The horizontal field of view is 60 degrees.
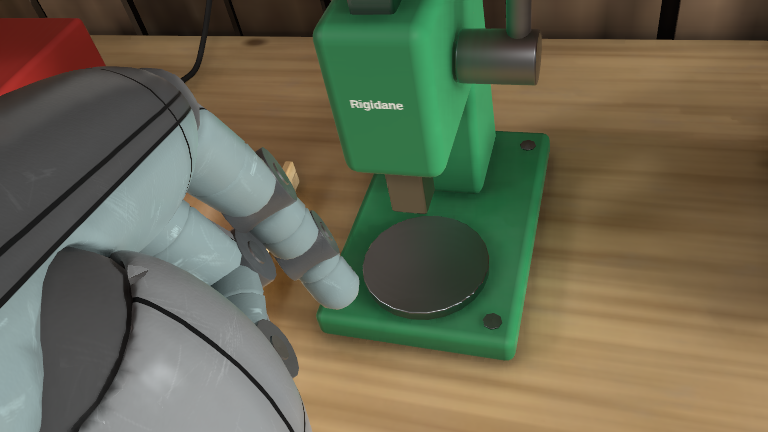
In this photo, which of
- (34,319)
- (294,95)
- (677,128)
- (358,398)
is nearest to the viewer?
(34,319)

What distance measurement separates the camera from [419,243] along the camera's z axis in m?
0.450

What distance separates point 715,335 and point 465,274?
0.503ft

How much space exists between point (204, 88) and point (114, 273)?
63.2 centimetres

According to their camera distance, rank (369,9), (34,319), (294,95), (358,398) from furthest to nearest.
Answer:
(294,95), (358,398), (369,9), (34,319)

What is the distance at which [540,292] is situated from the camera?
1.455 ft

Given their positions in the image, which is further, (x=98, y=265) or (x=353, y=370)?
(x=353, y=370)

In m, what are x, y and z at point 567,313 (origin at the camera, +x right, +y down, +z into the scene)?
(0.118, 0.063, 0.429)

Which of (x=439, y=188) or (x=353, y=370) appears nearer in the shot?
(x=353, y=370)

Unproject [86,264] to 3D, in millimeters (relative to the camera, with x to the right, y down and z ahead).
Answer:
(-38, 6, 86)

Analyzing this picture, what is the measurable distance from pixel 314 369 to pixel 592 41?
413mm

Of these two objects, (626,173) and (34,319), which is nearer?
(34,319)

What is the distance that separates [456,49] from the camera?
33.3cm

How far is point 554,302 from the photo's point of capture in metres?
0.436

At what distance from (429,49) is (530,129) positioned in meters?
0.283

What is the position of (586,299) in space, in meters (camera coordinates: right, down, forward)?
(0.132, 0.054, 0.434)

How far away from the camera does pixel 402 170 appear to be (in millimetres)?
348

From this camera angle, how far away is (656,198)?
1.589 feet

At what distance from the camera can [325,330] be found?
44.0 centimetres

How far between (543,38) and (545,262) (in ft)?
0.958

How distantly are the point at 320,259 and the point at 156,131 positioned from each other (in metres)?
0.103

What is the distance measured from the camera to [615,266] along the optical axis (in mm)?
448

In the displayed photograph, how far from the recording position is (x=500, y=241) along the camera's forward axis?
451 millimetres
